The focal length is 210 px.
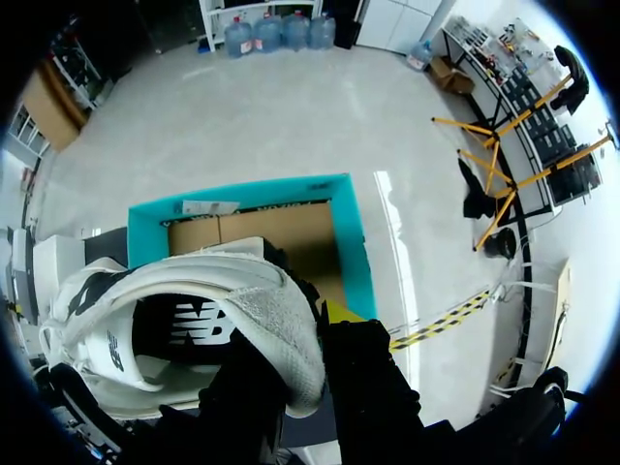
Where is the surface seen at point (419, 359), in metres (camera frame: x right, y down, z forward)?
(0.821, 0.990, 1.141)

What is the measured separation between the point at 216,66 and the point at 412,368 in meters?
3.225

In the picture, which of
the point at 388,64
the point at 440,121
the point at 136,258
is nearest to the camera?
the point at 136,258

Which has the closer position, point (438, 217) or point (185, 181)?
point (185, 181)

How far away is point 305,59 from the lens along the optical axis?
1.558 metres

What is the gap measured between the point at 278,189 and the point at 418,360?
1.587 meters

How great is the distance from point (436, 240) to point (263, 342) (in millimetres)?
1576

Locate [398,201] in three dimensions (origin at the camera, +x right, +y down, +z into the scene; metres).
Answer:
(0.618, -0.181, 1.338)

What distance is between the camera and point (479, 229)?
139.8cm

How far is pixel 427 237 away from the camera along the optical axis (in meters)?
1.316

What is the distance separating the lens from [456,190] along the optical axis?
143.9 cm

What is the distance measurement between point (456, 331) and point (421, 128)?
5.923 ft

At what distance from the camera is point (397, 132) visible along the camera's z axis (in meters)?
1.469

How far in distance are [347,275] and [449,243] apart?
1.383 meters

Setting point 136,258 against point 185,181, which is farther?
point 185,181

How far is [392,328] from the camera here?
117.1 cm

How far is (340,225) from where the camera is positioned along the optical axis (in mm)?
401

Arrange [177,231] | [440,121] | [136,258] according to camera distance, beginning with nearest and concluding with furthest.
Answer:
[136,258]
[177,231]
[440,121]

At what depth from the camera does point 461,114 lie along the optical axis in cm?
169.4

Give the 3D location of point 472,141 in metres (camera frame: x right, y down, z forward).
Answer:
(1.817, -0.965, 1.618)

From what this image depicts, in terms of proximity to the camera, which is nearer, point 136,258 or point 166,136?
point 136,258

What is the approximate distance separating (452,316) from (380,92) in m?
2.063

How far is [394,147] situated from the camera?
142.9 centimetres
